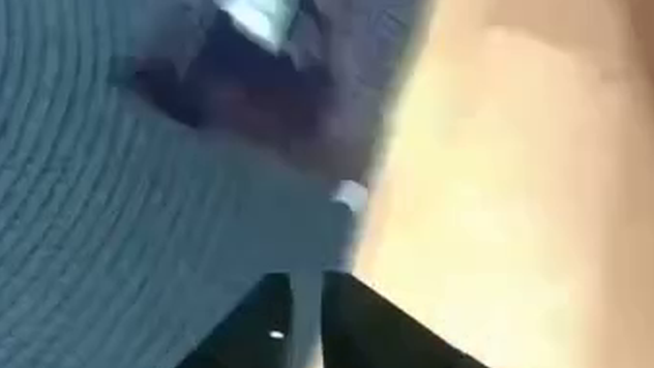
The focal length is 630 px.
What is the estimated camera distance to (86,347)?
150 mm

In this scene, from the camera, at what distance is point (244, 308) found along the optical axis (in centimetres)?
8.6

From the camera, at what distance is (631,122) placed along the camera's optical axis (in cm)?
21.1

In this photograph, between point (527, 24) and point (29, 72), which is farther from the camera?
point (527, 24)

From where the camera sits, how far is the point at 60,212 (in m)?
0.16

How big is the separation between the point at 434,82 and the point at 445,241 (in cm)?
5.2

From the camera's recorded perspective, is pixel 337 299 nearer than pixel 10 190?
Yes

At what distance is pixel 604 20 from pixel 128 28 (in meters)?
0.16

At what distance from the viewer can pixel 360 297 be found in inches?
3.69

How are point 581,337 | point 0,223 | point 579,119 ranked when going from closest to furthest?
point 0,223
point 581,337
point 579,119

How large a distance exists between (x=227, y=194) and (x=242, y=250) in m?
0.02

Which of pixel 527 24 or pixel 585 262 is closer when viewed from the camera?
pixel 585 262

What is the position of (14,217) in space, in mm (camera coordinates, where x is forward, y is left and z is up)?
(159, 84, -9)

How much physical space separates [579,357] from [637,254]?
37 mm

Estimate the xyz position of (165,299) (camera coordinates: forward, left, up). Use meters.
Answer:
(0.159, 0.042, -0.030)

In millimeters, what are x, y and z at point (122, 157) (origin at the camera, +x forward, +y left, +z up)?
(172, 58, 7)

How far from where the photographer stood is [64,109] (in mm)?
173

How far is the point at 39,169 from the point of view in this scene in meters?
0.17

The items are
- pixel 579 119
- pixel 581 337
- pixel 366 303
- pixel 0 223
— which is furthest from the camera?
pixel 579 119

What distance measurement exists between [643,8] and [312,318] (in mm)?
152

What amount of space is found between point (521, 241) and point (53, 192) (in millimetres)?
132

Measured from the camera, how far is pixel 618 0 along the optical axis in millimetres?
230

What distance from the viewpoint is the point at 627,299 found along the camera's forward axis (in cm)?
18.7
